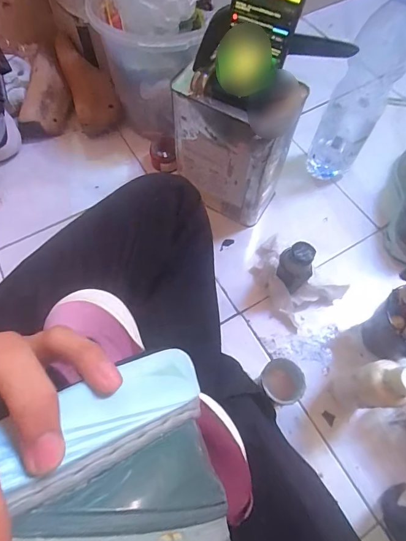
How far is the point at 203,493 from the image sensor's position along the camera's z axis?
0.562 feet

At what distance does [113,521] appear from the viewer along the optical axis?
5.61 inches

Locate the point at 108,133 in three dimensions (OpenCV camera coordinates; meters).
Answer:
(-0.192, -0.282, 0.704)

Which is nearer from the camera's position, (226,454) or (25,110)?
(226,454)

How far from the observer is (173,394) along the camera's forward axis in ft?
0.591

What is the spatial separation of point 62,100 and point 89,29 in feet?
0.475

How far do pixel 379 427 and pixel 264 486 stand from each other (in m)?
0.218

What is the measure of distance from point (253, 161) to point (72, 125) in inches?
16.61

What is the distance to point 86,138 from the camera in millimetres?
708

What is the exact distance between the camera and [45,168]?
0.677 m

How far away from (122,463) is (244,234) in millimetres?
513

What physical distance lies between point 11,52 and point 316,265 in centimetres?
74.2

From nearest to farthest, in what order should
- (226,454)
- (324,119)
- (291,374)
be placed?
(226,454) < (291,374) < (324,119)

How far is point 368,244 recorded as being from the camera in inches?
24.79

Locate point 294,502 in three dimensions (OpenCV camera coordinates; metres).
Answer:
(0.087, 0.218, 0.374)

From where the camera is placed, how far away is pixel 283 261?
20.01 inches

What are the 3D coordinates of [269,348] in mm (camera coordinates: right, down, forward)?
(100, 114, 558)

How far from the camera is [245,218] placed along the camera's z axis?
613mm

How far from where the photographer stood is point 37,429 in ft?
0.437

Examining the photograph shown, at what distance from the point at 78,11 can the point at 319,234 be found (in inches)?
24.01

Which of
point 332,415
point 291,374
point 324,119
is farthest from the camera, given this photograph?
point 324,119

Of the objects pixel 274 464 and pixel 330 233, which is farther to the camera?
pixel 330 233

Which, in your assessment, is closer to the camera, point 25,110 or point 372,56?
point 372,56
